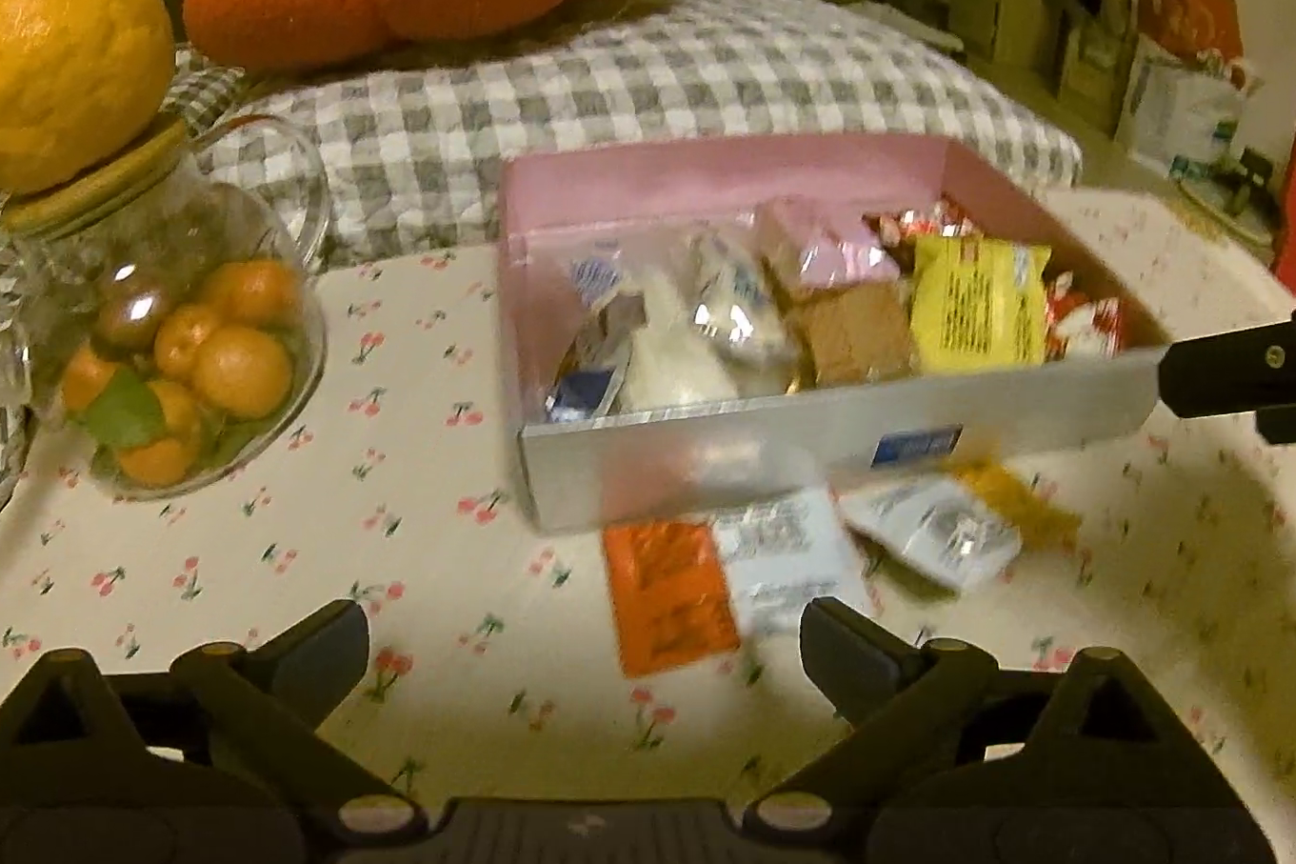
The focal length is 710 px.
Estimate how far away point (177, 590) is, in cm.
21.6
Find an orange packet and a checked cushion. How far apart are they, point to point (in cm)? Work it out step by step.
Orange packet: pixel (667, 595), depth ≈ 19.9 cm
Checked cushion: pixel (638, 81), depth ≈ 35.1 cm
Gap in the image plane ≈ 24.1 cm
Depth gap = 35.1 − 19.9 = 15.2 cm
Total distance = √(gap in the image plane² + depth gap²) = √(24.1² + 15.2²) = 28.5 cm
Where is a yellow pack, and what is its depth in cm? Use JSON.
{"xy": [981, 305], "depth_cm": 22.5}
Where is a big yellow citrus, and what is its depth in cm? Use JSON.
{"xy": [52, 57], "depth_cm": 14.6}
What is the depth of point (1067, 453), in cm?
22.2
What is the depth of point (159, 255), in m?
0.23
